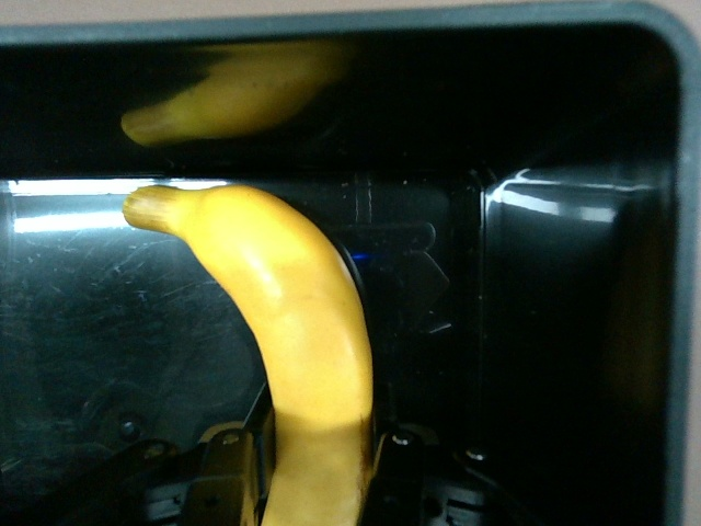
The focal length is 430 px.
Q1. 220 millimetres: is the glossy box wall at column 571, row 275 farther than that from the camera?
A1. no

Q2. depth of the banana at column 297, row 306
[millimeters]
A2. 137

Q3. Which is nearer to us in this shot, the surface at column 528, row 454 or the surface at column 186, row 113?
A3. surface at column 186, row 113

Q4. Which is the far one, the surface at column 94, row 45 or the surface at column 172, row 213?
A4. surface at column 172, row 213

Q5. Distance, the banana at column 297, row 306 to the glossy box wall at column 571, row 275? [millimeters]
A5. 81

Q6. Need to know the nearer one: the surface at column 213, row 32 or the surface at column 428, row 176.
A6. surface at column 213, row 32

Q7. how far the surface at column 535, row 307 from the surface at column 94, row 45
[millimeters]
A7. 129

